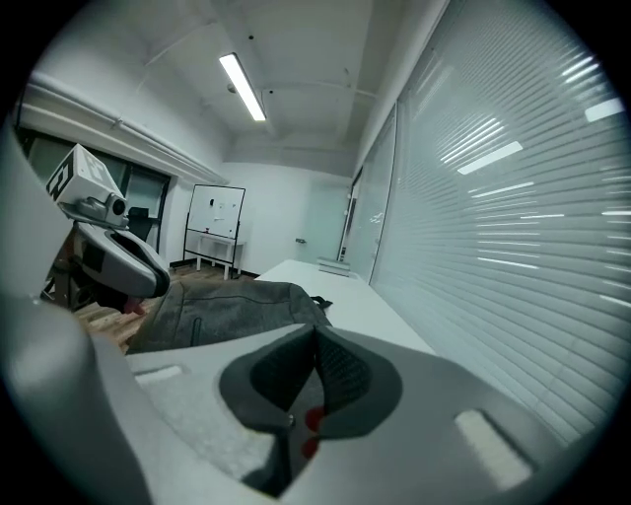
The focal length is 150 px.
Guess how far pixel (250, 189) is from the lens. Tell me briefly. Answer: Looking through the camera, pixel (250, 189) is about 118.3 inches away.
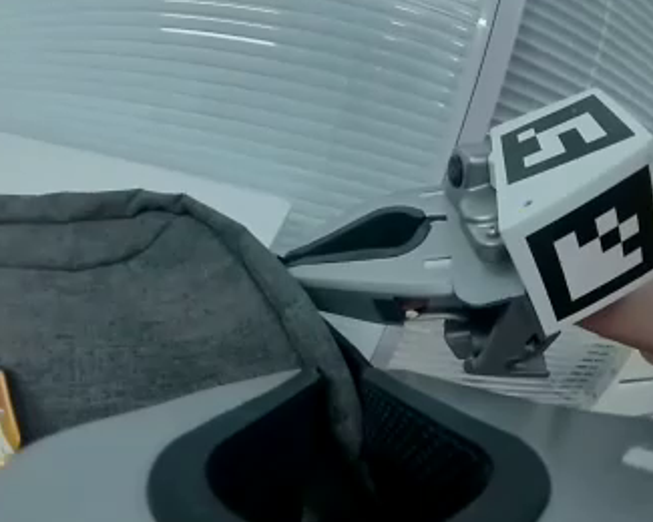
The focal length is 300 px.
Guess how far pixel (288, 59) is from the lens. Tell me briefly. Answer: Looking through the camera, pixel (288, 59) is about 13.5 inches away.
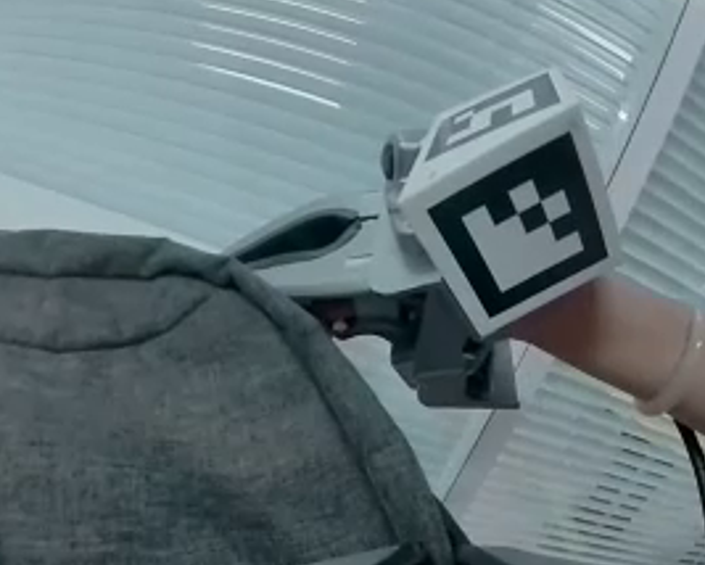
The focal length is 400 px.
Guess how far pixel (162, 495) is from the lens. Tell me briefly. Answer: Looking through the camera, pixel (162, 495) is about 4.6 inches away.
